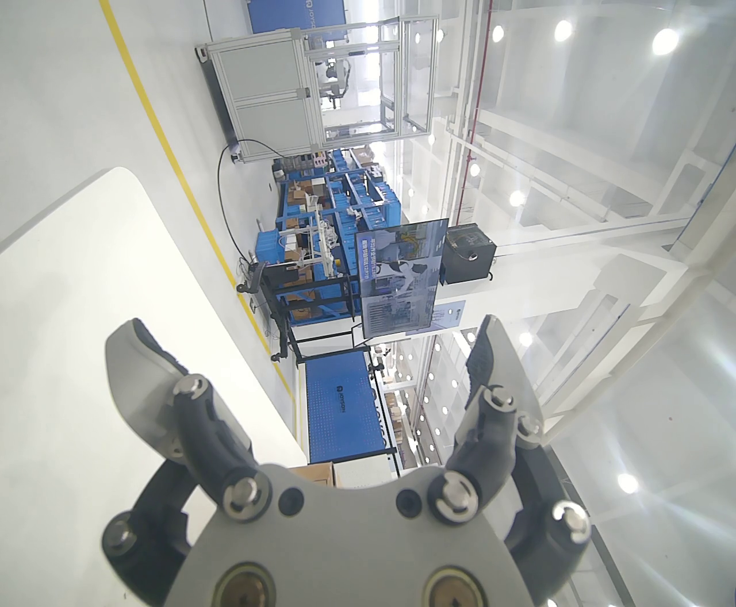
Along the viewing direction, how far away is the screen at (399, 283)? Tell me briefly.
Looks like 2.85 meters.
How far into the scene is the small white sign at (453, 312), counting from the camera? Tell me briefly.
Close to 3.96 meters.
whats closer to the camera the blue panel at (345, 402) or the worktop at (85, 299)
Answer in a sentence.
The worktop is closest.
how far is it the blue board at (296, 14) to the worktop at (85, 299)
Answer in a sentence.
It comes to 4.40 meters.
Which one is closer to the lens, the blue board at (296, 14) or the spot at pixel (443, 103), in this image? Answer in a sentence.
That's the blue board at (296, 14).
How far does the spot at pixel (510, 185) lie from the point of view of this shot? Answer in a sentence.
Its depth is about 4.60 meters.
Which is farther away in this picture, the spot at pixel (305, 176) or the spot at pixel (600, 268)? Answer in a sentence.
The spot at pixel (305, 176) is deeper.
